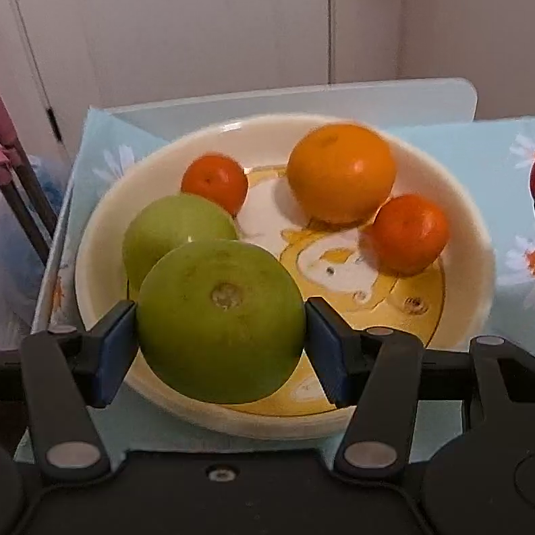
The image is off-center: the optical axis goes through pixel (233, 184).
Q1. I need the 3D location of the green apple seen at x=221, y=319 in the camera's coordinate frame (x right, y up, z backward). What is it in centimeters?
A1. (0.0, -3.1, -12.6)

